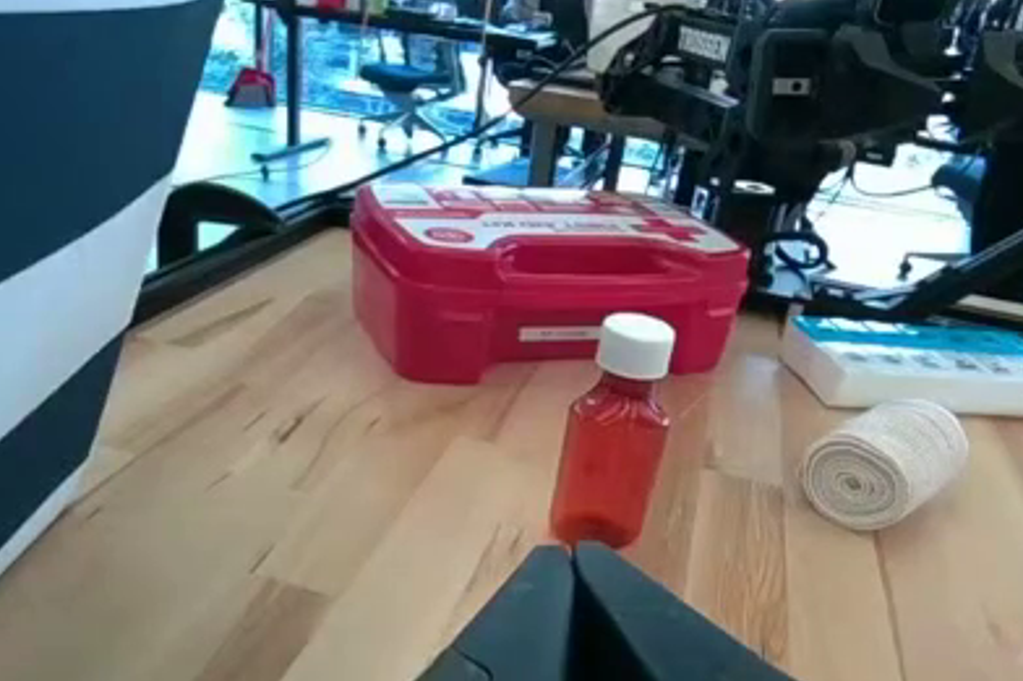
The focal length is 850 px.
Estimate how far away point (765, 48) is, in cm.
49.1
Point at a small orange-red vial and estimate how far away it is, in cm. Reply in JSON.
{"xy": [614, 423], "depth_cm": 36.5}
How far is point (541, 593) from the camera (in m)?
0.087
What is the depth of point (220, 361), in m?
0.525
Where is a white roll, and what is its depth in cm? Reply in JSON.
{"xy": [880, 465], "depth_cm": 42.0}
